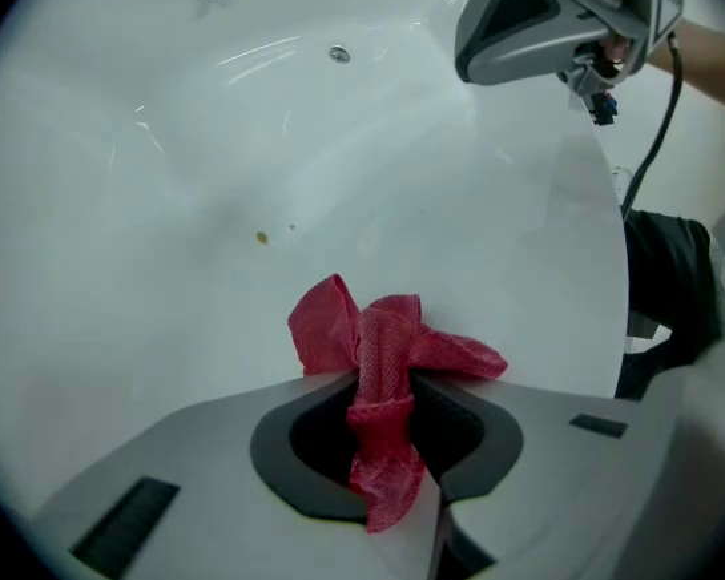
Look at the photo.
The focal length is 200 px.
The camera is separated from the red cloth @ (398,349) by 3.6 inches.
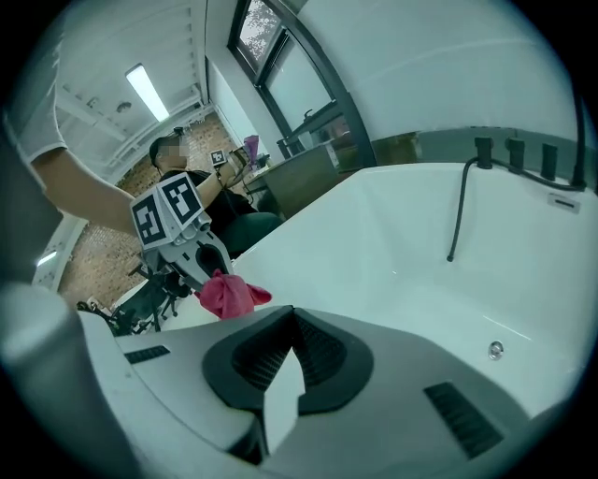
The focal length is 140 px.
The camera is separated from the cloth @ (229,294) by 7.2 inches.
